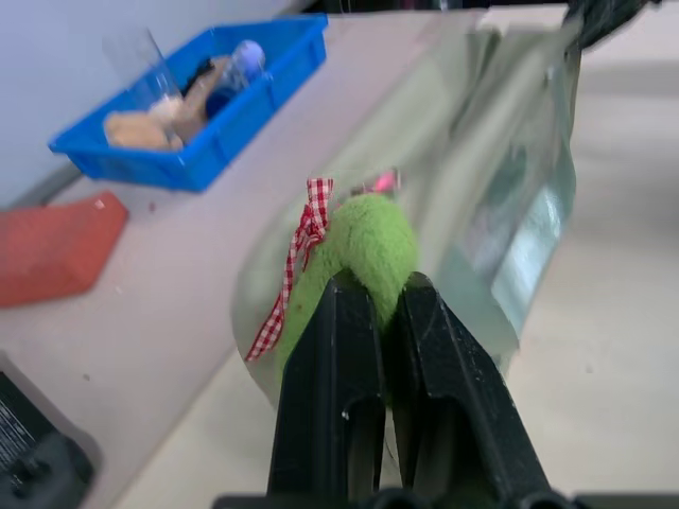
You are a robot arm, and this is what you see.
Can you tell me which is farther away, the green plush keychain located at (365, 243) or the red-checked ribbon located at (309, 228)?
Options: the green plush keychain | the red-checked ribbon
the red-checked ribbon
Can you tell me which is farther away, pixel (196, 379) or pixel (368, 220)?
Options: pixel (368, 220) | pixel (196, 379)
pixel (196, 379)
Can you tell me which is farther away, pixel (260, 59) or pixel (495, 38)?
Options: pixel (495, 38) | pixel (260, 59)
pixel (260, 59)
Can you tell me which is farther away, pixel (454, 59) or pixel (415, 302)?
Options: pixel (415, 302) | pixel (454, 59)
pixel (454, 59)
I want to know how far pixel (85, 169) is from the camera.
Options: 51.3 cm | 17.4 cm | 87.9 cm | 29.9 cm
51.3 cm
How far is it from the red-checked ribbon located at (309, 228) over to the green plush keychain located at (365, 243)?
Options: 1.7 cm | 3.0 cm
3.0 cm
